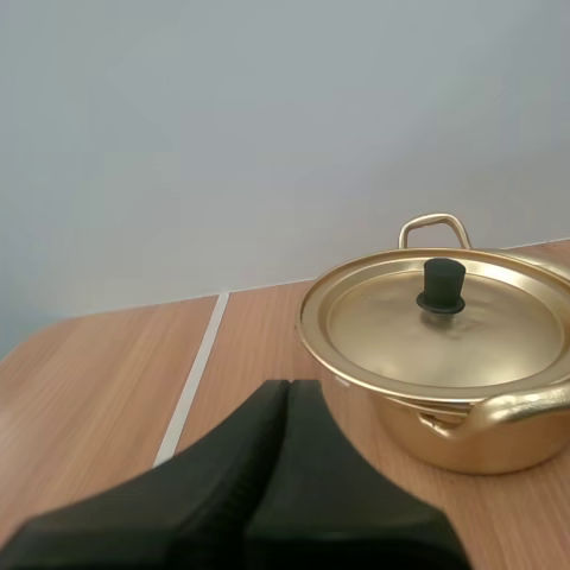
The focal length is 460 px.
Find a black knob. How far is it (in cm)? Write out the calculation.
Location: (443, 286)
Edge pixels: (439, 314), (443, 258)
Apparent size = √((443 - 439)² + (314 - 258)²) = 56 px
Physical size ≈ 3.3 cm
Depth = focal length · physical size / apparent size = 460 · 3.3 / 56 = 27.1 cm
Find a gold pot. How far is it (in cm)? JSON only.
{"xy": [476, 358], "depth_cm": 23.2}
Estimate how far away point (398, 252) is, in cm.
34.1
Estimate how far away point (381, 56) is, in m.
0.39
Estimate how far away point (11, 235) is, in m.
0.46
